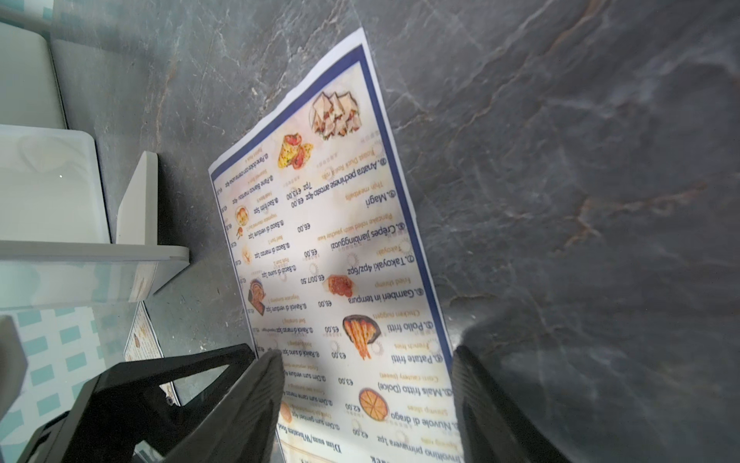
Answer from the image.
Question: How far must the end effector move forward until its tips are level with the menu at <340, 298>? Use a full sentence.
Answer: The menu at <340, 298> lies ahead of the gripper tips, along the gripper axis, by 38 millimeters.

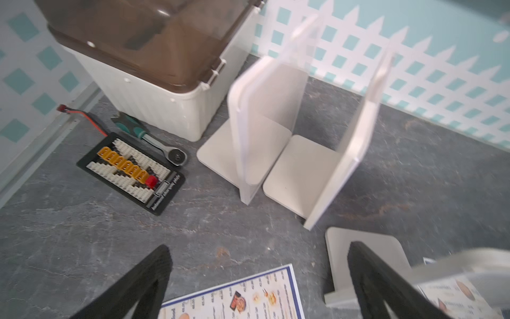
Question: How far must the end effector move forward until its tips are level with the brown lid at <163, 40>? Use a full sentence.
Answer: The brown lid at <163, 40> lies ahead of the gripper tips, along the gripper axis, by 122 millimeters.

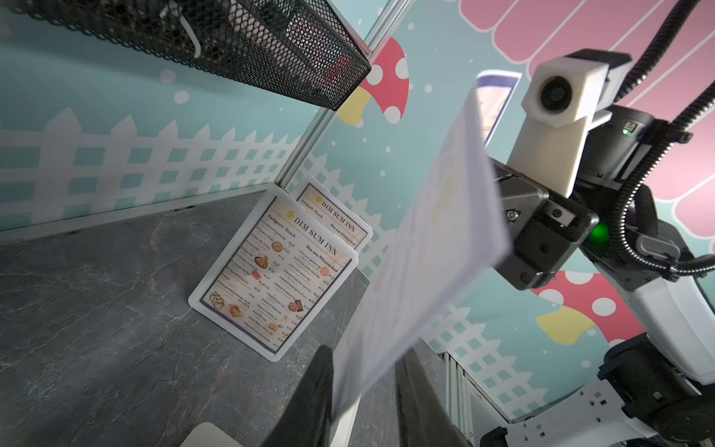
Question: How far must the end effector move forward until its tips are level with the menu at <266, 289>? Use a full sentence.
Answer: The menu at <266, 289> lies ahead of the gripper tips, along the gripper axis, by 234 millimeters.

